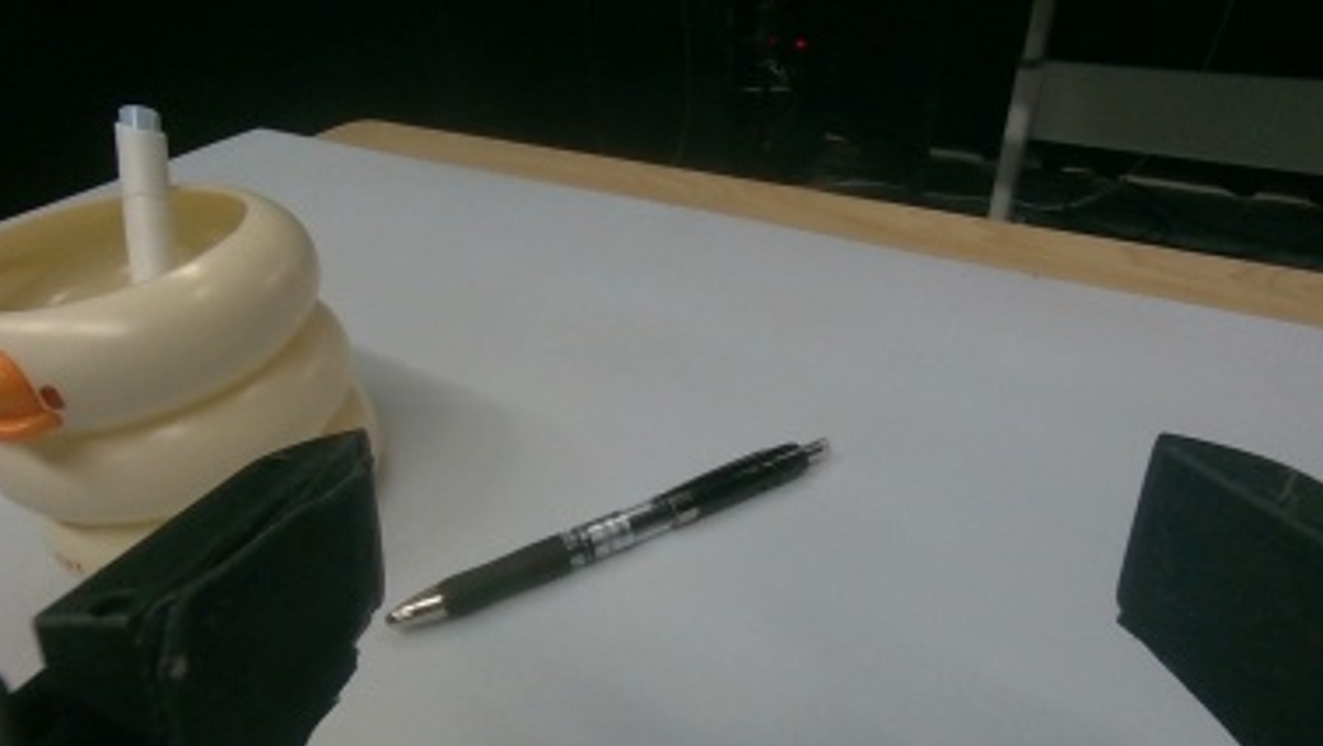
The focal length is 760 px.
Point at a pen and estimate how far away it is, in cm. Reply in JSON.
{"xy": [768, 467], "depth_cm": 25.2}
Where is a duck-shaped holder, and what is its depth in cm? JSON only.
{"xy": [127, 387], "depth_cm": 18.3}
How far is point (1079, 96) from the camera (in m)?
1.43
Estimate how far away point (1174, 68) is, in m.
1.38
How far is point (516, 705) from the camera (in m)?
0.20
